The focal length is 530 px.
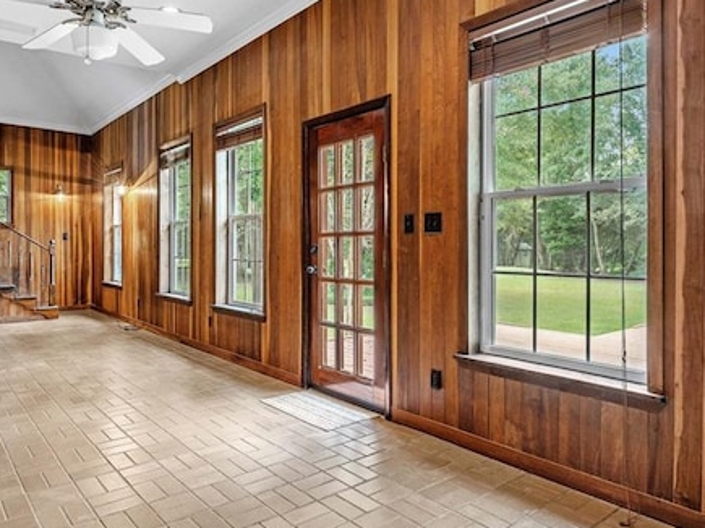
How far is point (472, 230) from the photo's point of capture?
10.5ft

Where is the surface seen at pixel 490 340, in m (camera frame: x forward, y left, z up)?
(3.25, -0.80, -0.45)

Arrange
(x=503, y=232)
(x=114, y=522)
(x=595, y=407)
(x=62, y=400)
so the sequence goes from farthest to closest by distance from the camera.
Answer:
1. (x=62, y=400)
2. (x=503, y=232)
3. (x=595, y=407)
4. (x=114, y=522)

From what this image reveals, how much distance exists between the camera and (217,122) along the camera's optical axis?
5420 mm

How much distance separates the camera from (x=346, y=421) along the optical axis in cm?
364

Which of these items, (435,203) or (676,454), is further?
(435,203)

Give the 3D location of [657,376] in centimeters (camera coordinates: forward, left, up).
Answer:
(249, -131, -49)

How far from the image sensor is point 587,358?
284cm

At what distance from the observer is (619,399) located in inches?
102

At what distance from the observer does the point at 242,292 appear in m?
5.45

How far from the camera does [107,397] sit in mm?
3953

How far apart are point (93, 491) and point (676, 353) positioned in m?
2.73

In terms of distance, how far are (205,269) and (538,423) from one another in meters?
3.89

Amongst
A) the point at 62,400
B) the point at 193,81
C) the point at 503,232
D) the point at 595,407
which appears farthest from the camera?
the point at 193,81

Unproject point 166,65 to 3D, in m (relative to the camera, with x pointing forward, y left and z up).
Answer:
(5.96, 2.21, 2.35)

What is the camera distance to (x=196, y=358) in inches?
211

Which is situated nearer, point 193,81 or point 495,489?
point 495,489

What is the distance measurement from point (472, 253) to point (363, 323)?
1075 millimetres

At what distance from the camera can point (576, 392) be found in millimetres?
2739

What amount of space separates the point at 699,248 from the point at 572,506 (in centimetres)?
127

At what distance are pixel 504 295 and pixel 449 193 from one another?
68 cm

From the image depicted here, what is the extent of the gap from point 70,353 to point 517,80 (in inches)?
200

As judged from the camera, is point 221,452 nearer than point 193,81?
Yes
